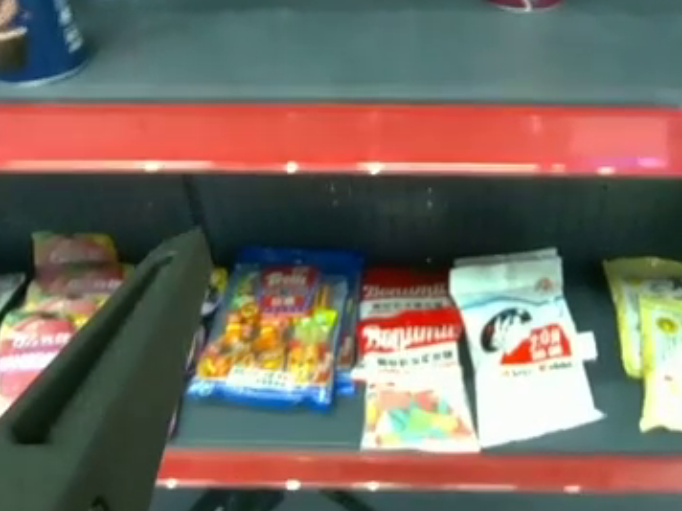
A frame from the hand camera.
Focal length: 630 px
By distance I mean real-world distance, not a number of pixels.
- distance pixel (115, 134) and pixel (324, 425)
- It comes to 40.0 centimetres.
- For pixel (502, 377) and pixel (652, 157), whose distance to the camera is larger?
- Probably pixel (502, 377).
- Please tell me whether pixel (115, 134) or pixel (635, 483) is farther from the camera.
- Farther: pixel (635, 483)
- What's the camera depth reading for pixel (234, 374)?
- Somewhere near 71.7 centimetres.
- Are the camera and pixel (338, 496) less than 70 centimetres apart? (yes/no)
- No
- How far back from the lens is pixel (324, 425)?
- Its depth is about 68.9 centimetres.
- Give me the direct distance from pixel (652, 157) to pixel (635, 483).
- roughly 43.2 centimetres
